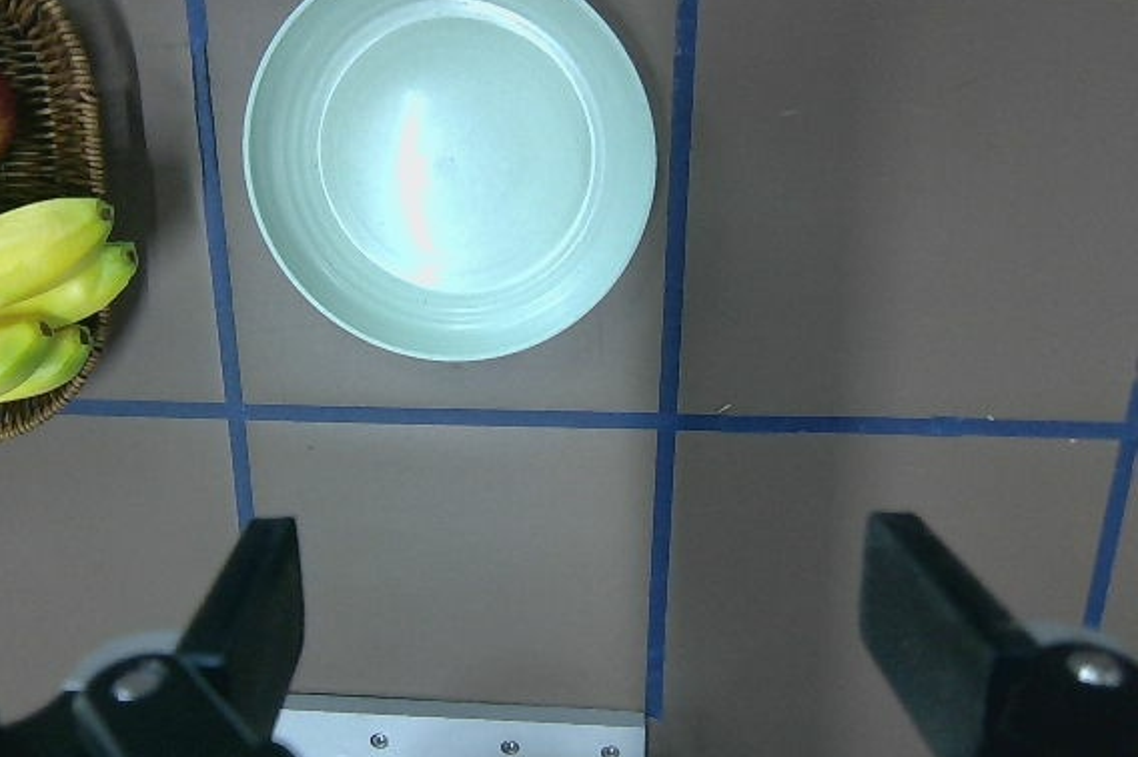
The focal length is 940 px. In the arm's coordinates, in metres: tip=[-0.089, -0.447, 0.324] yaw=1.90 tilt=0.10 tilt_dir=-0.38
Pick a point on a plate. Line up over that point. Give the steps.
Plate: pixel (449, 157)
Going straight down, the gripper lands at: (593, 204)
Gap right in the image ≈ -0.070 m
Gap up in the image ≈ 0.023 m
Image right, in the arm's axes = (cos(yaw), sin(yaw)) = (cos(1.90), sin(1.90)) = (-0.323, 0.946)
Image up, in the arm's axes = (-sin(yaw), cos(yaw)) = (-0.946, -0.323)
Move = gap right · image right + gap up · image up = -0.070 · (-0.323, 0.946) + 0.023 · (-0.946, -0.323) = (0.001, -0.074) m
New position = tip + move = (-0.089, -0.447) + (0.001, -0.074) = (-0.088, -0.521) m
Distance to move = √(0.001² + (-0.074)²) = 0.074 m
Already lined up (within 0.02 m)? 0.074 ≥ 0.02, so no
